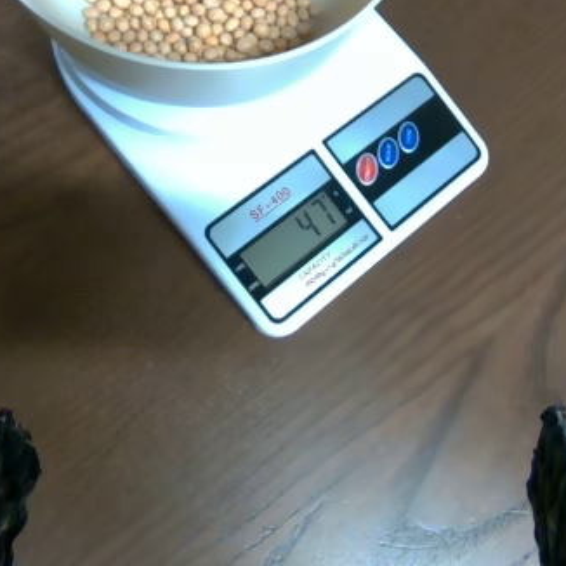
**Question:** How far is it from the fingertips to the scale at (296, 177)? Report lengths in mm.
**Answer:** Approximately 188 mm.

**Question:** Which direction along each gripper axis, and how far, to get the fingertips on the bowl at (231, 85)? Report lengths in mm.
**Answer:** 20 mm left / 37 mm up / 139 mm forward.

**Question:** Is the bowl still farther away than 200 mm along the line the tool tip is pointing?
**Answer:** No.

